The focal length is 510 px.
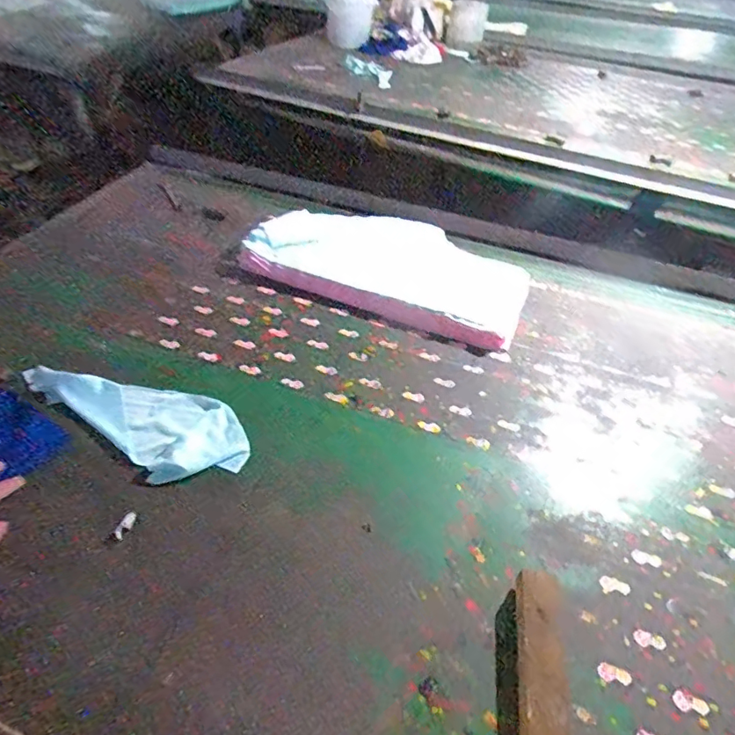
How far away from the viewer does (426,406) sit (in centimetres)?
80.2

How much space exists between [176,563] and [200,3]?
204.0 cm

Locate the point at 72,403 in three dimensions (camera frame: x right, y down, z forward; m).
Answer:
(-0.447, 0.054, 0.777)

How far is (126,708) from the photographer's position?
1.686 feet

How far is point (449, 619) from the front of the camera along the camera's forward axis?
583 millimetres

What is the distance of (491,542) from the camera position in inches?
25.37

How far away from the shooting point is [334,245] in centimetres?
106.5

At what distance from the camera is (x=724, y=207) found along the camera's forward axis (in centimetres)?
137.7

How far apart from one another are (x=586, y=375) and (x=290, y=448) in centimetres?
51.8

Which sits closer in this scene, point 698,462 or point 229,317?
point 698,462

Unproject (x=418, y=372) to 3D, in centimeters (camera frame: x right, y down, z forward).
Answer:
(8.5, 0.8, 84.9)

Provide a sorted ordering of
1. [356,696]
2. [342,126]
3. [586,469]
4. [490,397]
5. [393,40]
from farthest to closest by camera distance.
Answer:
[393,40]
[342,126]
[490,397]
[586,469]
[356,696]

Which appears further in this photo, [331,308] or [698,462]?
[331,308]

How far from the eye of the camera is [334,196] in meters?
1.385

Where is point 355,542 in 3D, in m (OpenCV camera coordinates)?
(-0.015, 0.223, 0.654)

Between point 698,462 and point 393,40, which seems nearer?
point 698,462

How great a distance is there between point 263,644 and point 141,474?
0.275 metres

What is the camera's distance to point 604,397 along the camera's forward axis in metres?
0.844

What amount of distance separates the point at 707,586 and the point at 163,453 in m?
0.707

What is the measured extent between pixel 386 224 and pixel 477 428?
0.523 meters

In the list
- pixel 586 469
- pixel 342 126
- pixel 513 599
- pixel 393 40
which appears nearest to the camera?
pixel 513 599

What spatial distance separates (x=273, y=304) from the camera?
95.4 centimetres

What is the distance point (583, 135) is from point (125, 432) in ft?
5.043
